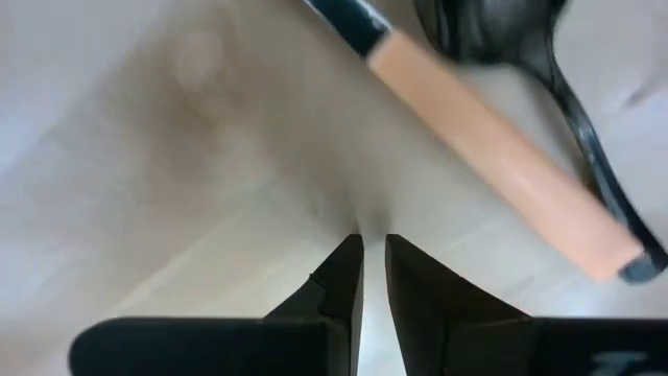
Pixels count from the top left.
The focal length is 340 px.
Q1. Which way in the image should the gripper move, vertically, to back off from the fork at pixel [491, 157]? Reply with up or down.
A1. Down.

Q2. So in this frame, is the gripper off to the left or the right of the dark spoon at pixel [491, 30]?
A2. Left.

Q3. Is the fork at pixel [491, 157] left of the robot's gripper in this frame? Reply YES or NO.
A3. NO.

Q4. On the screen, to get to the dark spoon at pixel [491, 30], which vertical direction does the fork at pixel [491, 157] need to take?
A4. Up.

